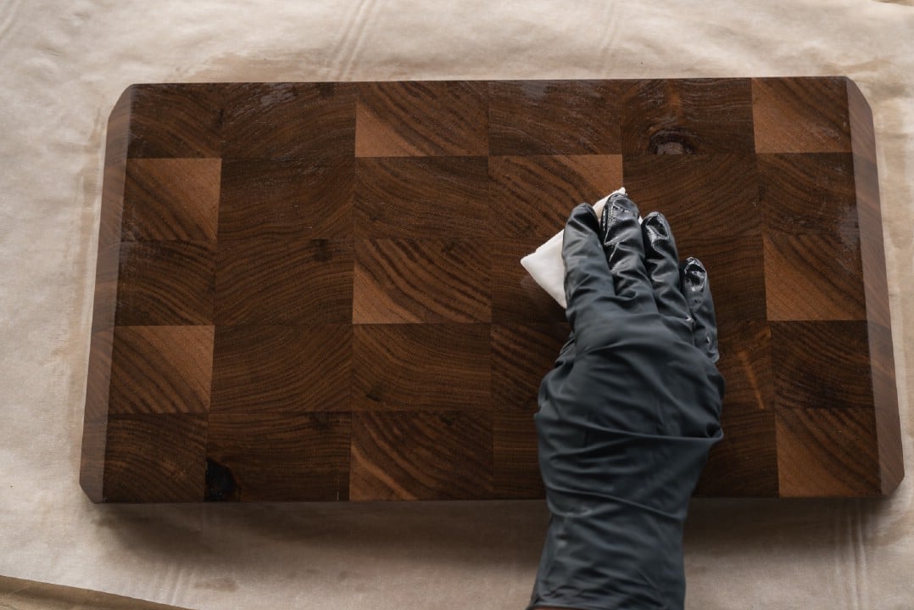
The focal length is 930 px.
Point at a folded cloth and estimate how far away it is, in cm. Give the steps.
Pixel: (552, 260)
Edge pixels: (537, 284), (618, 188)
Span in the image = √((618 − 537)² + (284 − 188)²) = 126 px
Actual span ≈ 6.7 cm
Distance from the camera = focal length × actual span ÷ span in the image = 930 × 6.7 ÷ 126 = 49.5 cm
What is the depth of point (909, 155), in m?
0.56
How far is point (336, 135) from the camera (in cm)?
53.0
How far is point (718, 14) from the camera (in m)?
0.58
